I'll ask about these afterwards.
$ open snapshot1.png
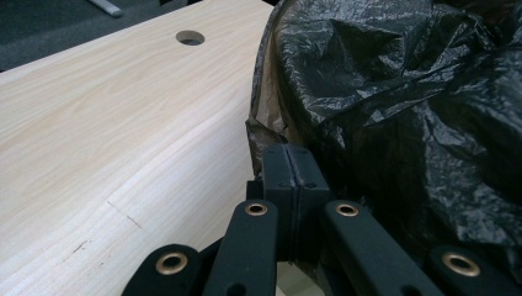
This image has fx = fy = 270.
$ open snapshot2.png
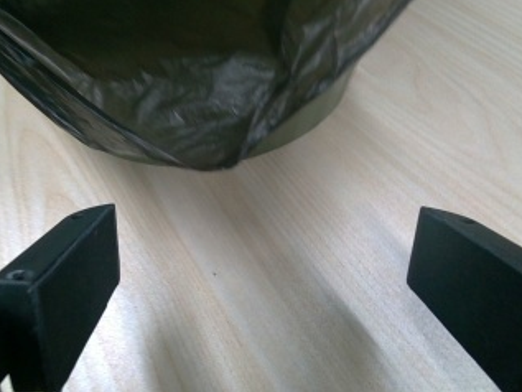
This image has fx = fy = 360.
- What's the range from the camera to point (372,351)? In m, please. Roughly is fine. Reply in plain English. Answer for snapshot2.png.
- About 0.11 metres from the camera.
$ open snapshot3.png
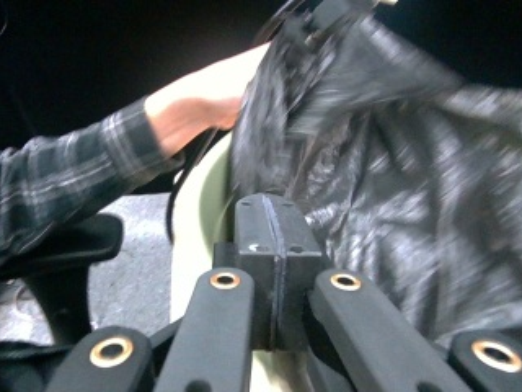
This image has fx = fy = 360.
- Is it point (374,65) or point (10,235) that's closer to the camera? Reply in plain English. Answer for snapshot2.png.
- Point (10,235) is closer.
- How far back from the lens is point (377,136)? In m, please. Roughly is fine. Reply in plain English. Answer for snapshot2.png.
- Roughly 0.16 metres.
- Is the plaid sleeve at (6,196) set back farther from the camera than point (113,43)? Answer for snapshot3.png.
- No.
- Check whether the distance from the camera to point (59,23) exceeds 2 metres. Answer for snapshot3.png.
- No.
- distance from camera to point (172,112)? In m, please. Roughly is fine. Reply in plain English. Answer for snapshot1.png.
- Point (172,112) sits about 0.35 metres away.
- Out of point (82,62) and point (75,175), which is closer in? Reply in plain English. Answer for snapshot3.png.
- Should be point (75,175).
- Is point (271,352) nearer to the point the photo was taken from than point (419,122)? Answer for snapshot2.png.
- Yes.
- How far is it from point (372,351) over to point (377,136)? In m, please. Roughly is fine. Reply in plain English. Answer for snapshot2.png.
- About 0.09 metres apart.
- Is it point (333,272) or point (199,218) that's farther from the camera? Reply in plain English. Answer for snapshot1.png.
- Point (199,218) is more distant.
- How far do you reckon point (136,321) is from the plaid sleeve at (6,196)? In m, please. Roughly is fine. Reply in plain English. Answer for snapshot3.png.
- The distance is about 0.88 metres.
